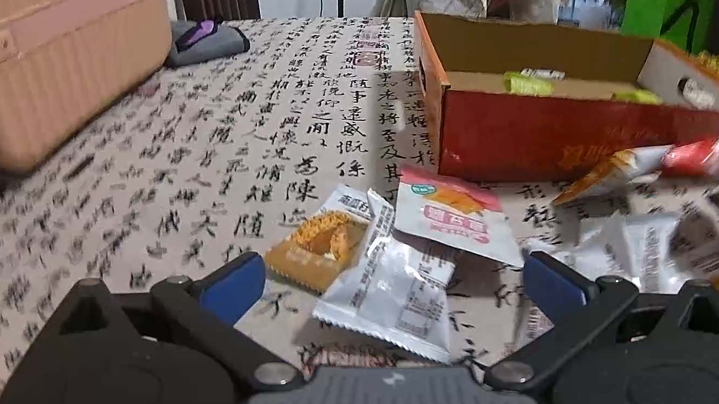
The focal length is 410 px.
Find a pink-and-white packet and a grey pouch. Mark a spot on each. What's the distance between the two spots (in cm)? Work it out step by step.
Pink-and-white packet: pixel (453, 223), depth ≈ 21.6 cm
Grey pouch: pixel (209, 43), depth ≈ 51.4 cm
Difference across the image ≈ 35.0 cm
Depth difference = 51.4 − 21.6 = 29.8 cm
Straight-line distance = √(difference across the image² + depth difference²) = √(35.0² + 29.8²) = 46.0 cm
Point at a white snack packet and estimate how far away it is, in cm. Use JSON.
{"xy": [399, 304], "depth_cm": 17.4}
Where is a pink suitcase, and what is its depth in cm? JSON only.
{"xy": [56, 22], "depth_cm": 25.9}
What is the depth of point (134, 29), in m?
0.383
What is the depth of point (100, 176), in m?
0.269
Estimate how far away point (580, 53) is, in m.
0.460
